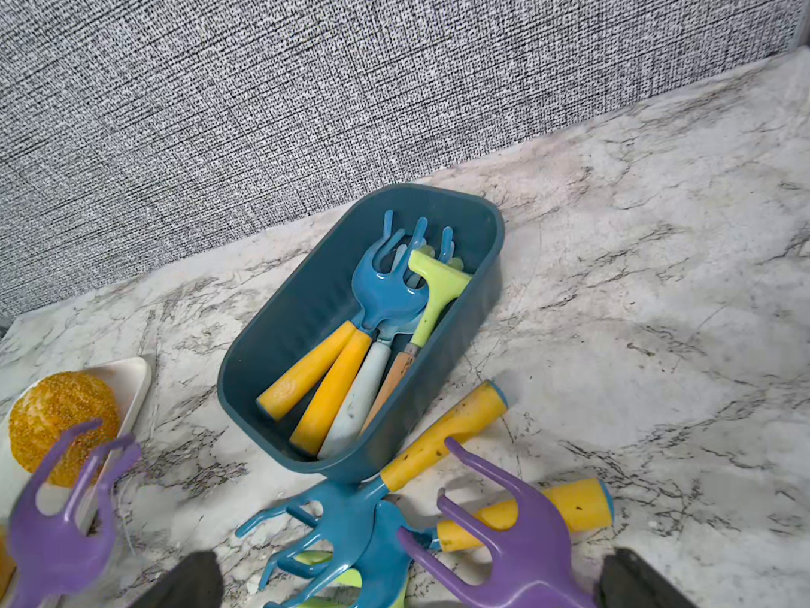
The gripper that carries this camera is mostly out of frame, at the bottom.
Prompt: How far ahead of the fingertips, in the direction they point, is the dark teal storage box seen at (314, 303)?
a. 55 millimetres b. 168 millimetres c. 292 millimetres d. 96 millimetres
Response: c. 292 millimetres

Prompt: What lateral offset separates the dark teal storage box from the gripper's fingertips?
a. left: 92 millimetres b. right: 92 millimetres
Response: a. left: 92 millimetres

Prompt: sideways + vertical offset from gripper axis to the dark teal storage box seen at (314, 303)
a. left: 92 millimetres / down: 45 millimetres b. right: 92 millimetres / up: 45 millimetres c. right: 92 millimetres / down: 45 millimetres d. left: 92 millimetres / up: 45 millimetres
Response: a. left: 92 millimetres / down: 45 millimetres

